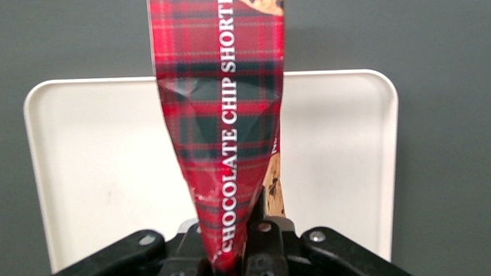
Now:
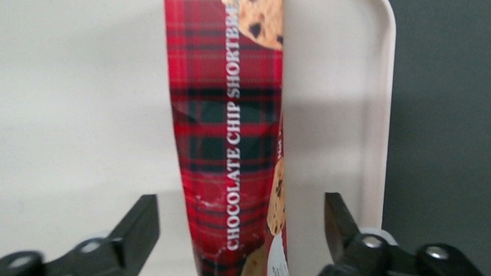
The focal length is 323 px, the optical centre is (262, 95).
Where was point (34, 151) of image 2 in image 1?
hidden
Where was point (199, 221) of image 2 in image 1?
moved
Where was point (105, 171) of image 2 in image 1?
hidden
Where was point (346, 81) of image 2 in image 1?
[364, 124]
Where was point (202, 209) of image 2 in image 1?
moved
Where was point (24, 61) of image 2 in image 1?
hidden
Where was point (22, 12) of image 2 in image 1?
hidden
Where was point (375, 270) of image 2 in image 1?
on the gripper
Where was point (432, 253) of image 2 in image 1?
on the gripper
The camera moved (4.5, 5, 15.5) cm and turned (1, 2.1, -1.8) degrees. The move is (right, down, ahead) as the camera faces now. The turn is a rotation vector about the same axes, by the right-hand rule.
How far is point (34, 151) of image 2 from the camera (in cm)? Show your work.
Match in image 1: hidden, so can't triangulate
Depth ≈ 20.0 cm
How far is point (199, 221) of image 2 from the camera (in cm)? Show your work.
Match in image 1: it moved, so can't triangulate
Depth ≈ 13.3 cm
